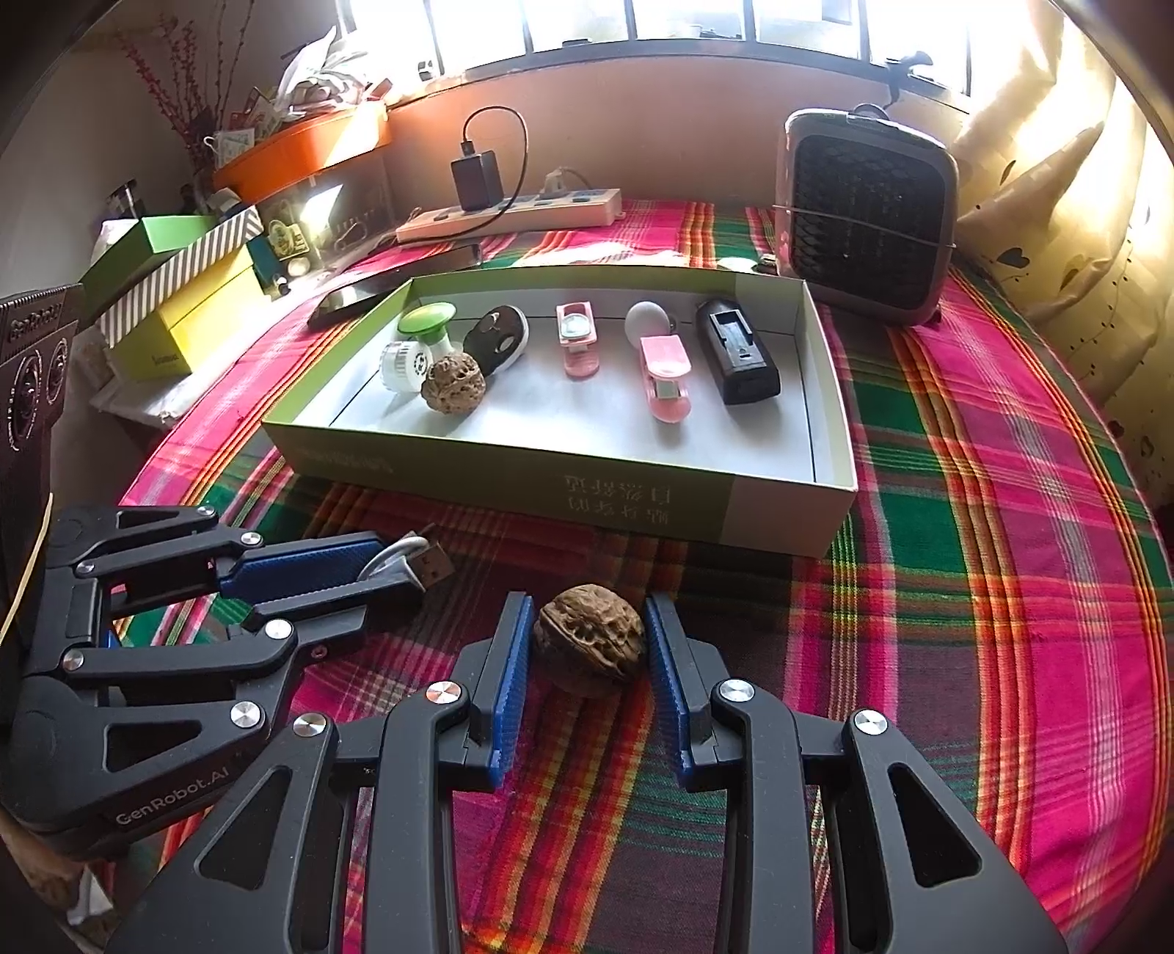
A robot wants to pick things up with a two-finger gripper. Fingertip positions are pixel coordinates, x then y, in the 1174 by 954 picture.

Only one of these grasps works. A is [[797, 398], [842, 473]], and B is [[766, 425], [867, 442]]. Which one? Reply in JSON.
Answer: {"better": "B", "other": "finger_hits_object"}

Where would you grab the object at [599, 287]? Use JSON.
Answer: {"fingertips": [[670, 368], [856, 418]]}

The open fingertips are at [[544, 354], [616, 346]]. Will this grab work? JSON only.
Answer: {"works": true}

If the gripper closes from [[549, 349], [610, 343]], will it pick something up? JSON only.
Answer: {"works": true}

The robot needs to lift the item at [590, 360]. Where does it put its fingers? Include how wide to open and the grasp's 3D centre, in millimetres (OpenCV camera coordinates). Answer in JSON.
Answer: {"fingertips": [[542, 356], [618, 345]], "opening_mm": 39, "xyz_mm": [-2, -72, 223]}

